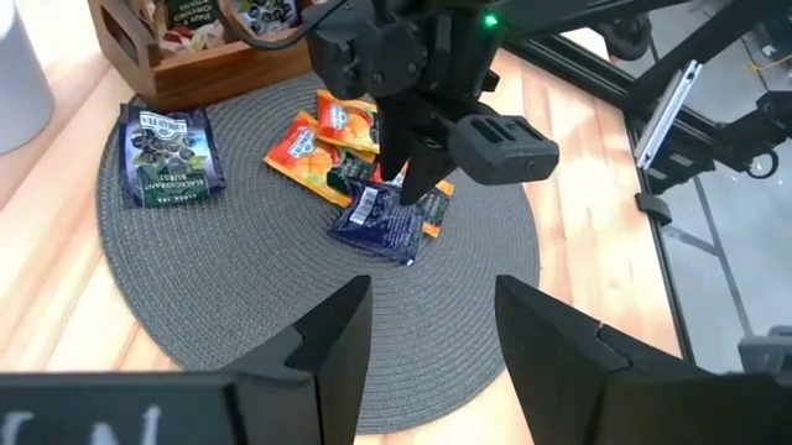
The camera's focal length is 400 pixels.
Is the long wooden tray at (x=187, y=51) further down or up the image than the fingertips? up
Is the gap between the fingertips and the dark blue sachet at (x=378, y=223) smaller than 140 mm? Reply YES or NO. NO
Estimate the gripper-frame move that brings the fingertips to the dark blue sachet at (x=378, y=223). 28 mm left, 52 mm down, 205 mm forward
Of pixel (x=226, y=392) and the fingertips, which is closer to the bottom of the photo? pixel (x=226, y=392)
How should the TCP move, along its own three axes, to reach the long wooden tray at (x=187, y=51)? 155 mm left, 75 mm up, 198 mm forward
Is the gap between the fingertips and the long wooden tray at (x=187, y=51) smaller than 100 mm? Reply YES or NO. NO
